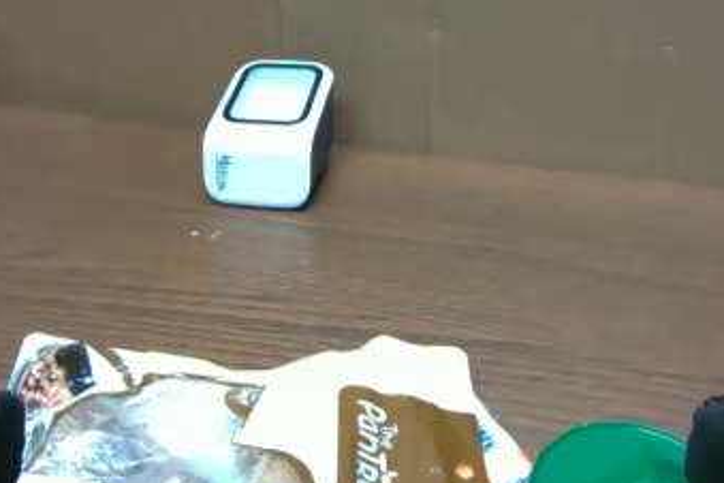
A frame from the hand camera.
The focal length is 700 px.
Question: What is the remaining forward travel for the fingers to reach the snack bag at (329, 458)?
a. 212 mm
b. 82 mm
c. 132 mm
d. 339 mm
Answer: c.

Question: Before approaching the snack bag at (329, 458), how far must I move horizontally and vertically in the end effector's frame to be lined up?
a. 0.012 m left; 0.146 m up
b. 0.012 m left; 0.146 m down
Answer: b.

